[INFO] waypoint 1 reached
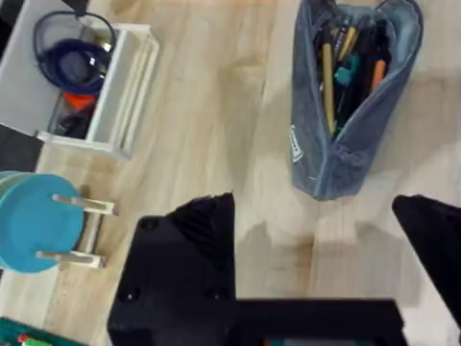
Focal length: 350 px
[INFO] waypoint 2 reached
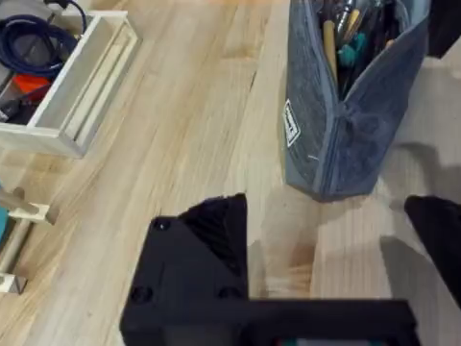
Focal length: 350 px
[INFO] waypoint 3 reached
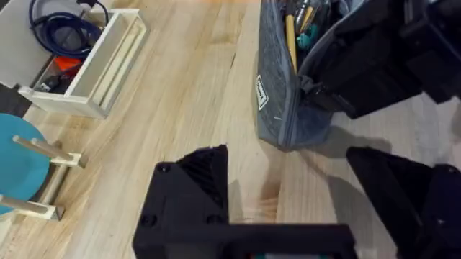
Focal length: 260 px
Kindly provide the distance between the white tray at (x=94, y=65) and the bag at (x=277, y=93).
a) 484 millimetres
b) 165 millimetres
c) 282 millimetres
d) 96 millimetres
c)

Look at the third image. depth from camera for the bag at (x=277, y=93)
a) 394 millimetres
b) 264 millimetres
b)

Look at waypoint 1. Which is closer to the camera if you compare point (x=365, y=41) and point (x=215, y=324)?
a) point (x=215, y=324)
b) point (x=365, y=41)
a)

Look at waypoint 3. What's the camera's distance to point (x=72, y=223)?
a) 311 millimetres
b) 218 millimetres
a)

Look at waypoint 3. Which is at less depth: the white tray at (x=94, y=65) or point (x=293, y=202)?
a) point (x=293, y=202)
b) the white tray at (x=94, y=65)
a)

